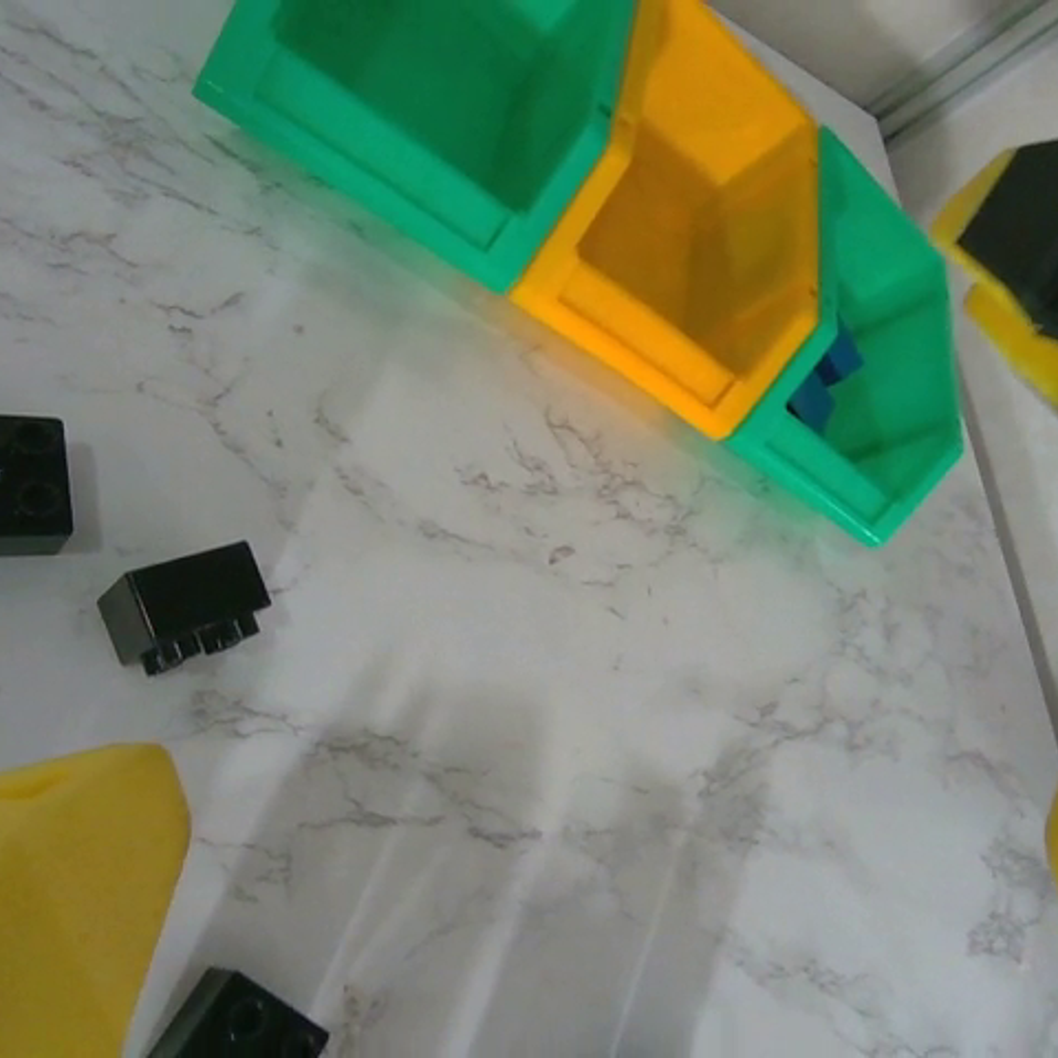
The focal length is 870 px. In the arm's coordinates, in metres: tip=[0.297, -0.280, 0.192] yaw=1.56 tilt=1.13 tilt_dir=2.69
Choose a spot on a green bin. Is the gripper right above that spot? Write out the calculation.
Green bin: at (461, 115)
Going straight down, the gripper lands at: (141, 861)
Offset right in the picture: about 0.058 m
Offset up in the picture: about 0.310 m
Picture right, in the arm's axes = (cos(yaw), sin(yaw)) = (cos(1.56), sin(1.56)) = (0.011, 1.000)
Picture up, in the arm's axes = (-sin(yaw), cos(yaw)) = (-1.000, 0.011)
Move = offset right * picture right + offset up * picture up = 0.058 * (0.011, 1.000) + 0.310 * (-1.000, 0.011) = (-0.309, 0.061) m
Target = tip + move = (0.297, -0.280) + (-0.309, 0.061) = (-0.012, -0.219) m
Length of the move = sqrt((-0.309)^2 + 0.061^2) = 0.315 m
Lined up (within 0.02 m)? 0.315 >= 0.02, so no
